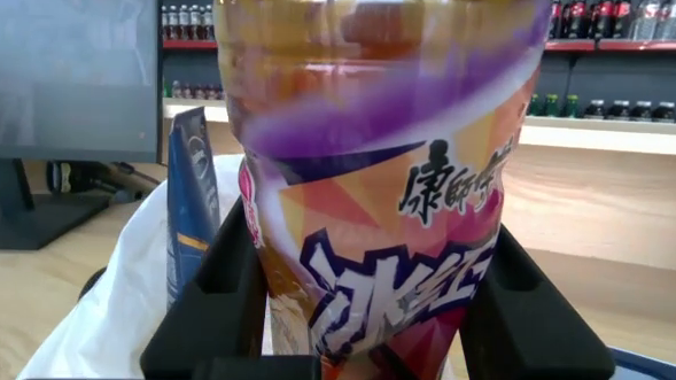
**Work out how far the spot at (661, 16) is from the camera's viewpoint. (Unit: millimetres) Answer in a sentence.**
From where the picture was taken, the spot at (661, 16) is about 1385 millimetres away.

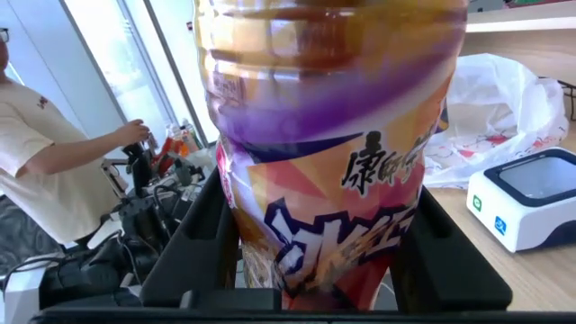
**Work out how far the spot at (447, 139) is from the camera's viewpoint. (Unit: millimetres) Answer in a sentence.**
From where the picture was taken, the spot at (447, 139) is about 601 millimetres away.

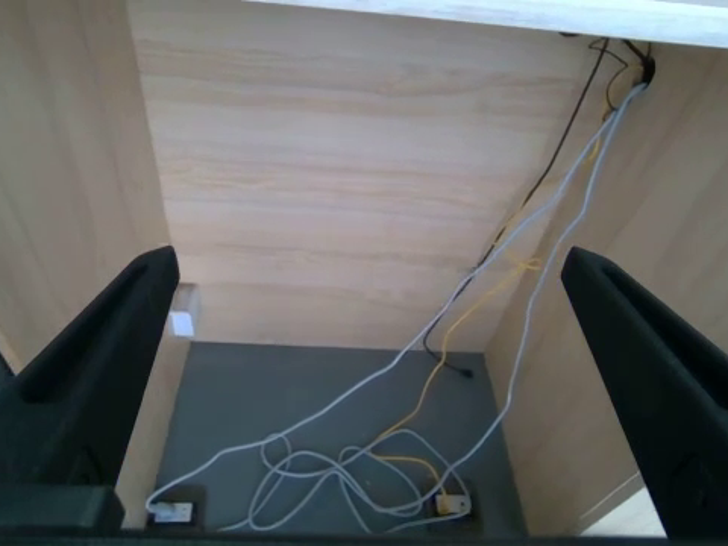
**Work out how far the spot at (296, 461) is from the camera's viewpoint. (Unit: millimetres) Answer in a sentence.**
From where the picture was taken, the spot at (296, 461) is about 1069 millimetres away.

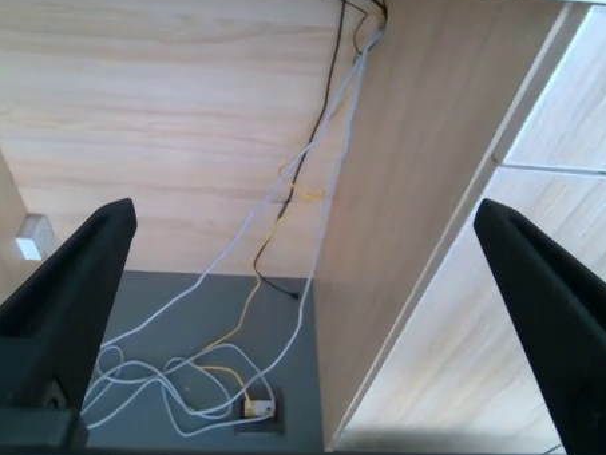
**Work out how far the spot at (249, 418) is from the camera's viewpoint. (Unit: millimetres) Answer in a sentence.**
From where the picture was taken, the spot at (249, 418) is about 1034 millimetres away.

